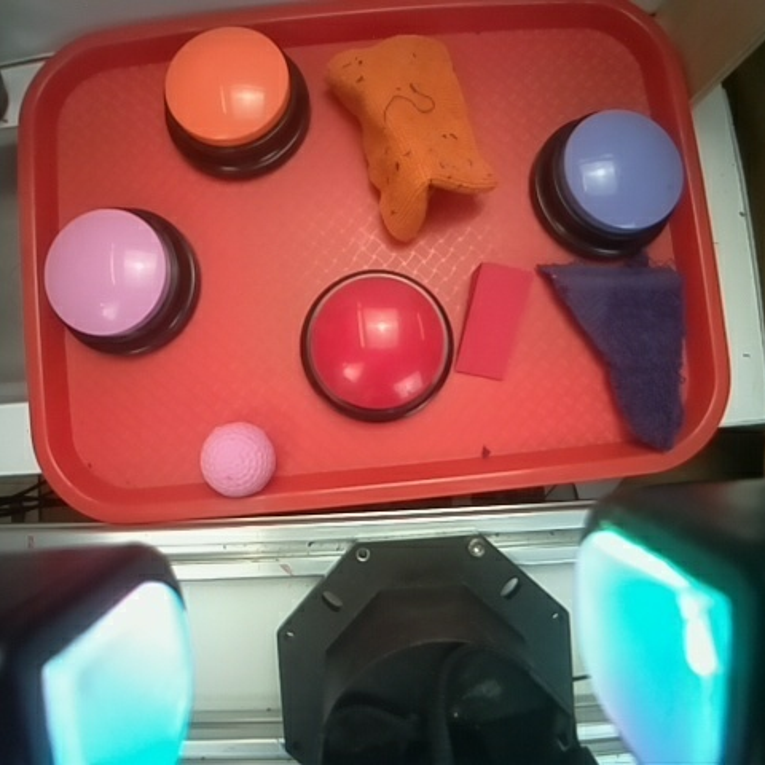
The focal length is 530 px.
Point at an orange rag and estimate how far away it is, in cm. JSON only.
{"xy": [408, 129], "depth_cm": 27.1}
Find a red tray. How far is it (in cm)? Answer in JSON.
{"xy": [360, 469], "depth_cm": 31.1}
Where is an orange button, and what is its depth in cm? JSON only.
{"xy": [233, 94], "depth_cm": 28.7}
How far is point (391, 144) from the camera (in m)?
0.27
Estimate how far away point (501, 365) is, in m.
0.31
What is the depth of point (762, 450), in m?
0.33
